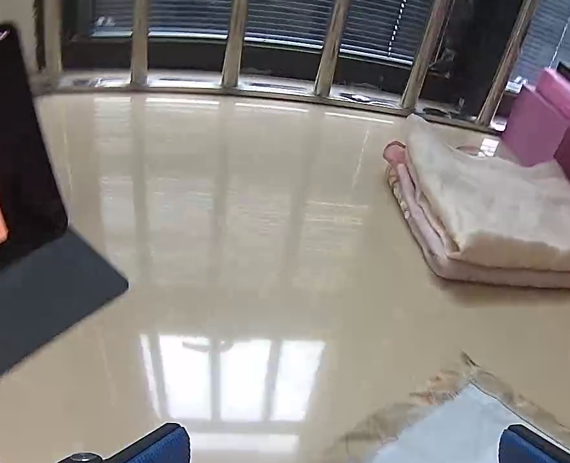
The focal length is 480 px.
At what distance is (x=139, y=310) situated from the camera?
339 millimetres

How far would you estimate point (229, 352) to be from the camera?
31.9 centimetres

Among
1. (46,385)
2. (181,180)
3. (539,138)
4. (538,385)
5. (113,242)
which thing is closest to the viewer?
(46,385)

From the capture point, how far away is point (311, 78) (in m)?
0.687

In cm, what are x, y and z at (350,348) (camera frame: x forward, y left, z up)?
(33.4, -4.7, -8.3)

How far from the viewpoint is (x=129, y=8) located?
631 mm

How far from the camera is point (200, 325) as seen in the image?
1.098 ft

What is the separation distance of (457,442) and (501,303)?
162 millimetres

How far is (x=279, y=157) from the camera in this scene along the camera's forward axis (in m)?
0.533

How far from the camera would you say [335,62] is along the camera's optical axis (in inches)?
25.35

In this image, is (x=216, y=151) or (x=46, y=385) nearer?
(x=46, y=385)

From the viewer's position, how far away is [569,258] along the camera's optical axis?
409 millimetres

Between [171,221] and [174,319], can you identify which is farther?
[171,221]

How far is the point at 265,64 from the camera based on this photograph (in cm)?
67.7

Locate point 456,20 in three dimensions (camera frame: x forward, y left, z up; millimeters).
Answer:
(667, -250, 337)

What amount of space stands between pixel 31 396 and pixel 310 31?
0.582 metres

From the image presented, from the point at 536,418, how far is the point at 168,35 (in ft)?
2.158

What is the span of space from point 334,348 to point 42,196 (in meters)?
0.270

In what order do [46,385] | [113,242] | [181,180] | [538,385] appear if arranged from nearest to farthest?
[46,385] → [538,385] → [113,242] → [181,180]

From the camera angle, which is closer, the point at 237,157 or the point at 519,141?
the point at 237,157

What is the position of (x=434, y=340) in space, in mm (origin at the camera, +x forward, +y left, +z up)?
(350, -114, -82)

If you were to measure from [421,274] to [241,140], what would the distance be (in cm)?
26.6

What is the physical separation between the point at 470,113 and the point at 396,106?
0.441ft
